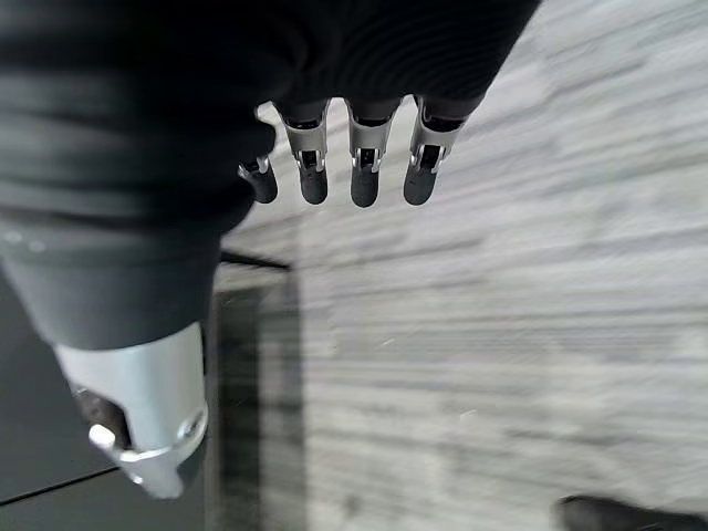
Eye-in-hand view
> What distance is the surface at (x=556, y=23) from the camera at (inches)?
22.7 in from the camera.
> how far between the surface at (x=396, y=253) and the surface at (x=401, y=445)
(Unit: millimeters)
Approximately 370 mm.
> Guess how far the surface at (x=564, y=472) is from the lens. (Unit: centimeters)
About 51.7 cm.
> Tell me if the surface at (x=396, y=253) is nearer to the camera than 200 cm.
Yep.
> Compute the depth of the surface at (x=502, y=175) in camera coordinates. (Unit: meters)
Approximately 0.599 m.
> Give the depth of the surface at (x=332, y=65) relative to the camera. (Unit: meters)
Approximately 0.075 m.
